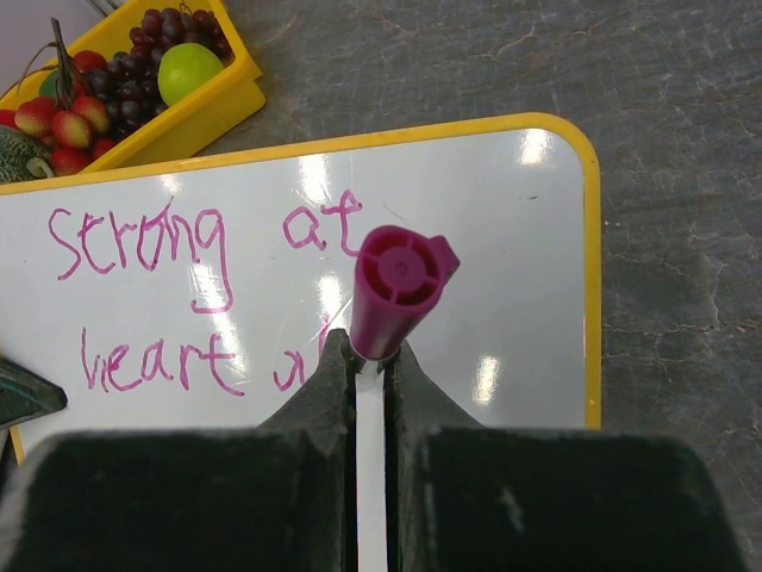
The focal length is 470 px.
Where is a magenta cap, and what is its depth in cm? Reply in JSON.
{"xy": [403, 271], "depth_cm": 6.8}
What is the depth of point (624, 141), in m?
0.345
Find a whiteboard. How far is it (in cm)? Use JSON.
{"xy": [179, 294], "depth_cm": 24.0}
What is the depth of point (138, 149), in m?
0.453
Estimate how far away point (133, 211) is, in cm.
23.9
